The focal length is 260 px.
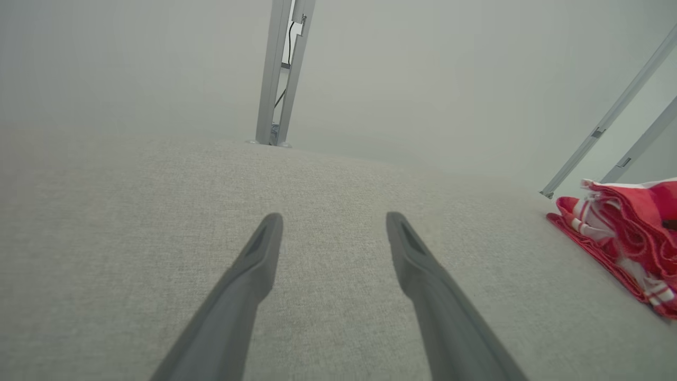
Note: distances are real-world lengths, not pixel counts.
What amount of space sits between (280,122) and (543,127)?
0.758 meters

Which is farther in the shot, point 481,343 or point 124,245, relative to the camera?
point 124,245

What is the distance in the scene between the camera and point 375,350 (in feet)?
0.441

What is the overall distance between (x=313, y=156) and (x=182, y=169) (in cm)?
14.3

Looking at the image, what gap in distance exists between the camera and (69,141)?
21.7cm

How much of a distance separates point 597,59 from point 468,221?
0.768 metres

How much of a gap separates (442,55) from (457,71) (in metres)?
0.058

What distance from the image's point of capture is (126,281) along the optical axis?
12.9 cm

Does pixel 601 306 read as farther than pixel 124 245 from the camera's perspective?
Yes

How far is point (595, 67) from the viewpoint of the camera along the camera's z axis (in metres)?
0.671

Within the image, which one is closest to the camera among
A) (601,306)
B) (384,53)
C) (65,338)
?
(65,338)

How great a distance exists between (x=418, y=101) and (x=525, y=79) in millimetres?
296

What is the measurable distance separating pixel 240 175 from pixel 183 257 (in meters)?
0.101

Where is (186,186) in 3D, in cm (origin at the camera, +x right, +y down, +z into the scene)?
(-11.8, 0.0, 20.3)

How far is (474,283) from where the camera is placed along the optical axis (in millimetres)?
199

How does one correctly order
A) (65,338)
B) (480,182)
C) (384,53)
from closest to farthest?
(65,338)
(480,182)
(384,53)

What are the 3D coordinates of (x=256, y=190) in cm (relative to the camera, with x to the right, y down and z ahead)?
(-6.8, 0.4, 22.3)

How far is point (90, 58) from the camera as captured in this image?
0.417 metres

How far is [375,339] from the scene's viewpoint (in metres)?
0.139

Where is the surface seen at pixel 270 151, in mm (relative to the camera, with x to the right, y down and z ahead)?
(-77, -39, 300)

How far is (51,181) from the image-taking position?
17.0 centimetres

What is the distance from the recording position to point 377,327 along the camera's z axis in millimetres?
145

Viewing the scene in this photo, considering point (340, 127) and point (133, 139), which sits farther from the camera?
point (340, 127)
